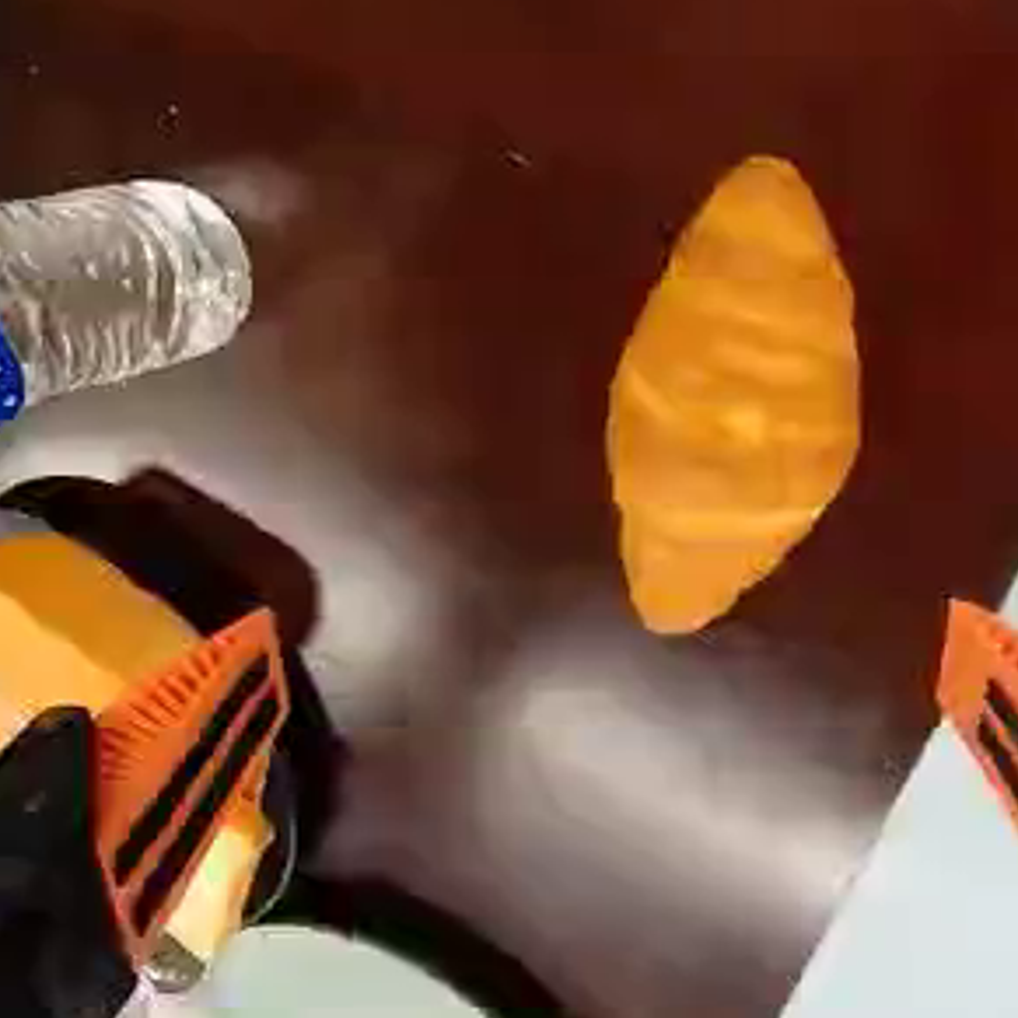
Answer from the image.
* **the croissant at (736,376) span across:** 66 mm
